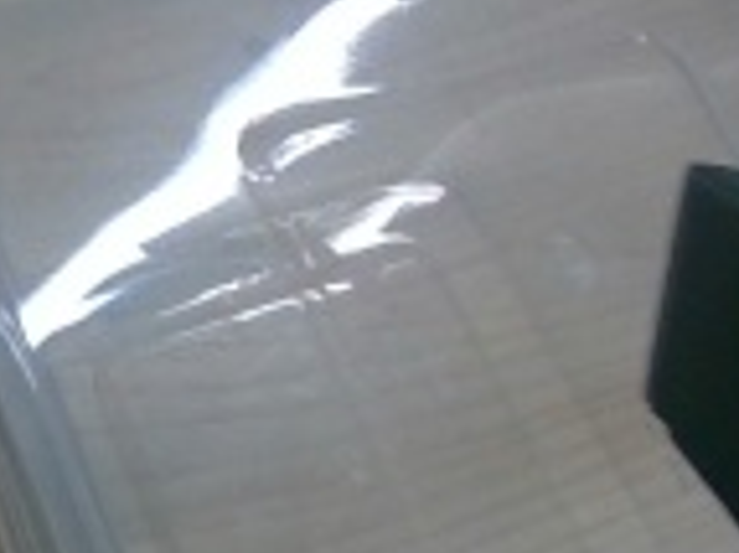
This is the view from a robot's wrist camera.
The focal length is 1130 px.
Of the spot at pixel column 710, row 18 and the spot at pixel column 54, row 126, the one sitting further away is the spot at pixel column 710, row 18.
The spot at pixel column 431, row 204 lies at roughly eighteen centimetres from the camera.
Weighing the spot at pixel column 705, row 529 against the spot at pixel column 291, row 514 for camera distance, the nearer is the spot at pixel column 291, row 514.
